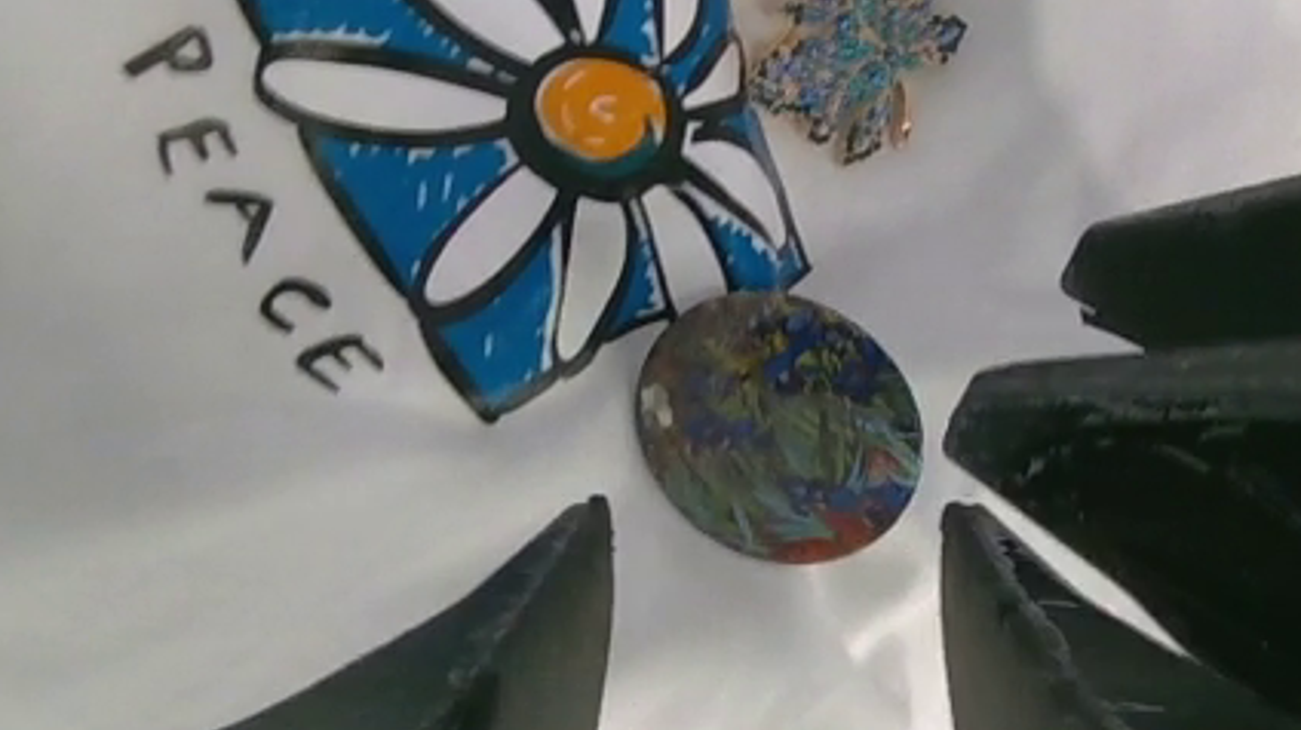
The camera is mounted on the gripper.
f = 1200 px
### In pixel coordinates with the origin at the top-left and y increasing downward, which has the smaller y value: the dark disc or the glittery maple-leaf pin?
The glittery maple-leaf pin.

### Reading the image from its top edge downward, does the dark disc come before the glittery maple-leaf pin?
No.

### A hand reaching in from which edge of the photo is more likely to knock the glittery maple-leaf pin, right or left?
Right.

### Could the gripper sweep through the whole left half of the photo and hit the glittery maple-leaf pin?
No.

